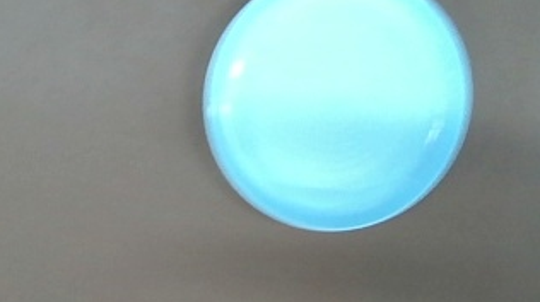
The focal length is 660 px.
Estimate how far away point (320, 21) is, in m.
0.47
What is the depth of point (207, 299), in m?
0.52
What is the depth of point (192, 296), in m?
0.52
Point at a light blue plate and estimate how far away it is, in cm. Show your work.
Location: (339, 91)
Opposite edges: (204, 98), (470, 98)
Apparent size = 470 - 204 = 266 px
True size: about 19.0 cm
Distance = focal length * true size / apparent size = 660 * 19.0 / 266 = 47.1 cm
